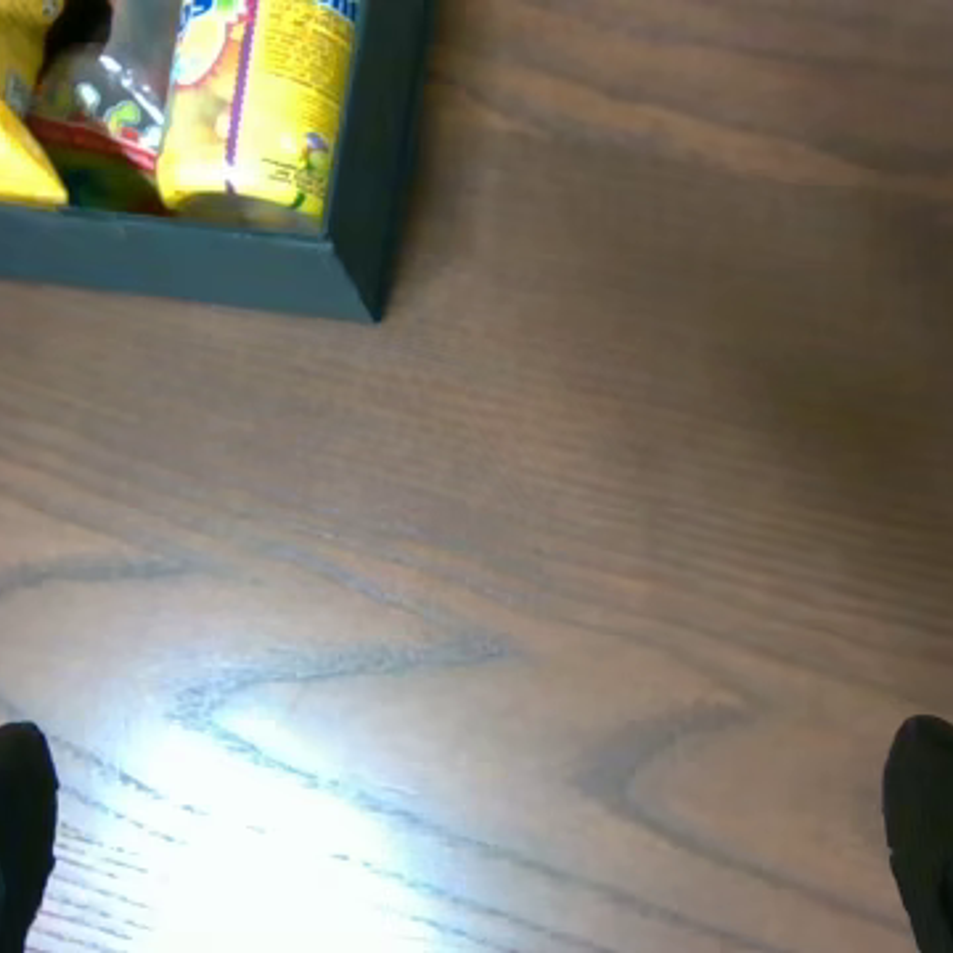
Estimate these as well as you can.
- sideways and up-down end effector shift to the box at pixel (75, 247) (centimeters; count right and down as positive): (-11.8, -2.5)
